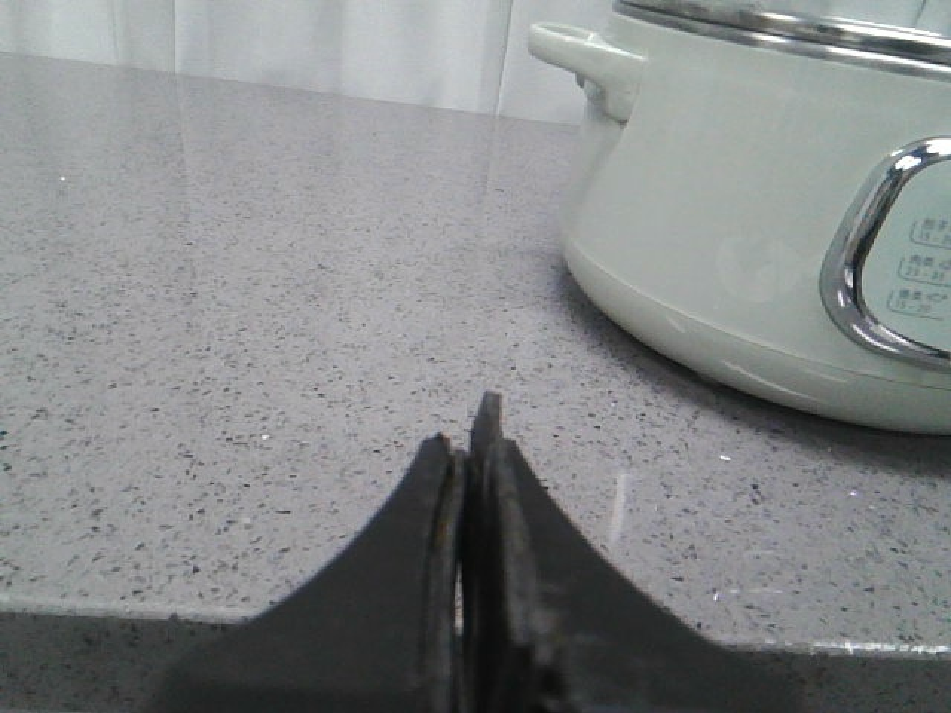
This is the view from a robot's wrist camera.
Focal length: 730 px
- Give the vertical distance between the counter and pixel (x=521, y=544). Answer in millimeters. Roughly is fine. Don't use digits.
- eighty-eight millimetres
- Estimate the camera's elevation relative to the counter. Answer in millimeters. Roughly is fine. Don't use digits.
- one hundred forty-eight millimetres
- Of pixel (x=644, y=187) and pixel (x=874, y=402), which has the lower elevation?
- pixel (x=874, y=402)
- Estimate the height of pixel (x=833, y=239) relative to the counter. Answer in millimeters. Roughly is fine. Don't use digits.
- eighty millimetres
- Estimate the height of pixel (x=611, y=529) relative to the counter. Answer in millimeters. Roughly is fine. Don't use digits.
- zero millimetres
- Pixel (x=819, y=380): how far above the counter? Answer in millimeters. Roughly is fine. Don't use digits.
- twenty-nine millimetres
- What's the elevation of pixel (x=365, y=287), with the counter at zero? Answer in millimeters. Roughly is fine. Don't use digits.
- zero millimetres
